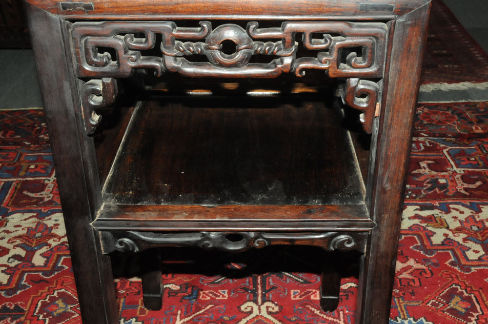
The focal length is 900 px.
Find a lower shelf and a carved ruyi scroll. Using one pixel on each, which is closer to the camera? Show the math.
Lower shelf: pixel (234, 168), depth ≈ 122.8 cm
Carved ruyi scroll: pixel (183, 46), depth ≈ 100.0 cm
Compare the depths: 100.0 < 122.8
Answer: carved ruyi scroll
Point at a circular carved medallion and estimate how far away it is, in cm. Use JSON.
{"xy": [233, 37], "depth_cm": 99.4}
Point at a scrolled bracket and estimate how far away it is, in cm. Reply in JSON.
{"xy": [230, 241], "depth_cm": 114.7}
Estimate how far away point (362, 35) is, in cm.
99.3
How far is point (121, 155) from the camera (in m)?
1.258
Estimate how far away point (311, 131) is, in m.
1.324
